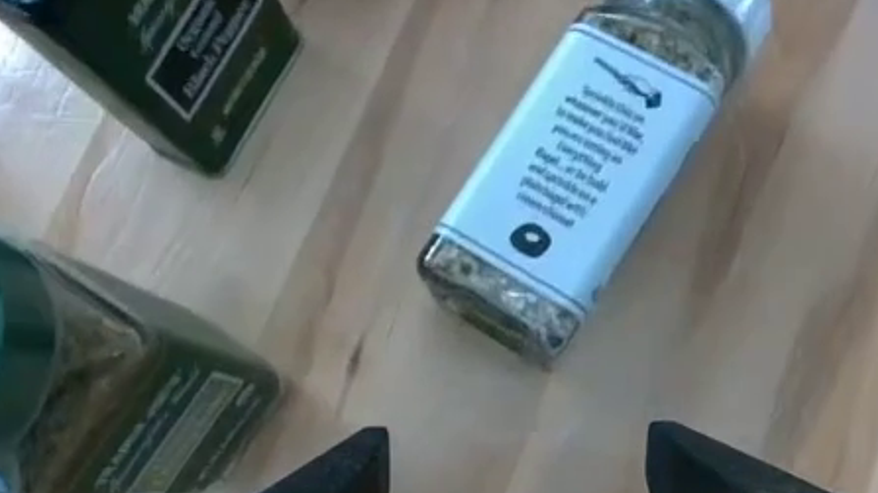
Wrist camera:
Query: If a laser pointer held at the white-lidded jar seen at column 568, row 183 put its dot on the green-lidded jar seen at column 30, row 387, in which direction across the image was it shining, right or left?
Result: left
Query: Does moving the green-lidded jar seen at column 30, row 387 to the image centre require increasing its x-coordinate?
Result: yes
